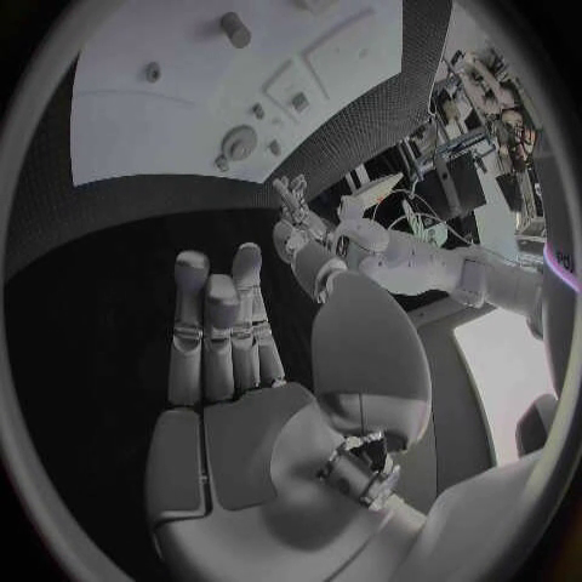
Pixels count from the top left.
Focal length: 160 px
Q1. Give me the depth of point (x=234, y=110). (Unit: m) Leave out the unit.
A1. 0.160

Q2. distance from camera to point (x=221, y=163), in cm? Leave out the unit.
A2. 22.3

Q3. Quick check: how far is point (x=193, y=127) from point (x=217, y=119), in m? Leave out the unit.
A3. 0.033

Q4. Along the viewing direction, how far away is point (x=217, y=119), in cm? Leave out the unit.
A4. 15.8

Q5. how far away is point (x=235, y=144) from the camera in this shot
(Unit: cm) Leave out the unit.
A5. 20.3

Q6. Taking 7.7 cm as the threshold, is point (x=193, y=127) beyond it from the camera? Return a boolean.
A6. True

